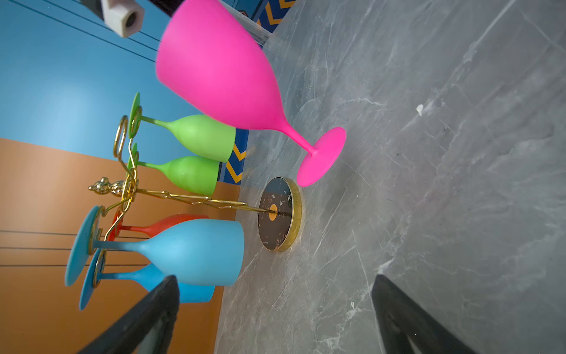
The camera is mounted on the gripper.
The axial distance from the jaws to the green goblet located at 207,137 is 0.294 m.
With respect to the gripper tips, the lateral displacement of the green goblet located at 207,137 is 0.122 m to the left.
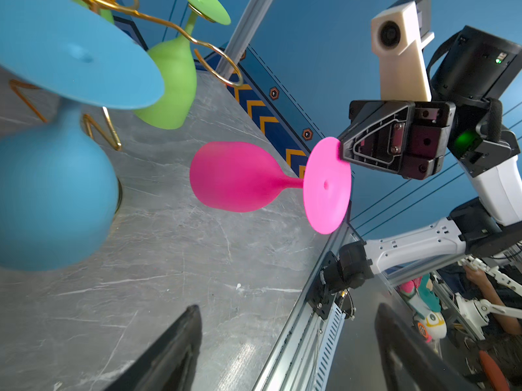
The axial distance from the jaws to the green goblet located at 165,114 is 0.277 m.
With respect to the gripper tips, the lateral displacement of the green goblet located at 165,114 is 0.178 m to the left.
